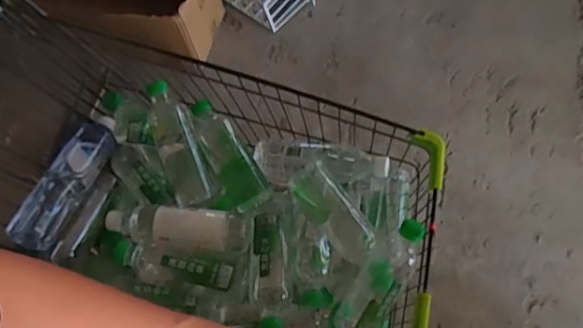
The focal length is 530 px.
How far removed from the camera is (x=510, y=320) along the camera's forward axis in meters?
1.355

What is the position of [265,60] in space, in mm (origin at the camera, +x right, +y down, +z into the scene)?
(-82, -330, 1686)

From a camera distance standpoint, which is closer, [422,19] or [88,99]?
[88,99]

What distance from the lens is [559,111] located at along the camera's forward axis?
5.028ft

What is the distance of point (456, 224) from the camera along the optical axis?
1.450 m

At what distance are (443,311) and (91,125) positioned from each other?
940 mm

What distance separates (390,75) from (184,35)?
0.623 m

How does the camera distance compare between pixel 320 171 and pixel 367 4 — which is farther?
pixel 367 4

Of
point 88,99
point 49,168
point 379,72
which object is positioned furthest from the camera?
point 379,72

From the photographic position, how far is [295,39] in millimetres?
1671

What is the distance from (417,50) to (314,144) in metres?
0.908

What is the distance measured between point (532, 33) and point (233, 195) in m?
1.171

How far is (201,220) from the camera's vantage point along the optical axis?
0.819 meters

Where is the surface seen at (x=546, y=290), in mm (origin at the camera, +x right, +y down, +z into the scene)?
(670, 333, 1389)

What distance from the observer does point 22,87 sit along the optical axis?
0.842m

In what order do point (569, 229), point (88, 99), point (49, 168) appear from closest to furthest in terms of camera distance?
point (49, 168), point (88, 99), point (569, 229)

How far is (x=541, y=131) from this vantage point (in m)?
1.523

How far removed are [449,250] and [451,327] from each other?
8.05 inches

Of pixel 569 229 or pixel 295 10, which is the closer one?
pixel 569 229

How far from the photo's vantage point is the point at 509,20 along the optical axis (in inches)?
63.37

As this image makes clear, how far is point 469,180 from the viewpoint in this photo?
1.490 m

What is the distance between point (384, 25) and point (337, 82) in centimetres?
23.7

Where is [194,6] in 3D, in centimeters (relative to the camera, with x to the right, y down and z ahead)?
(-27.1, -44.1, 147.8)
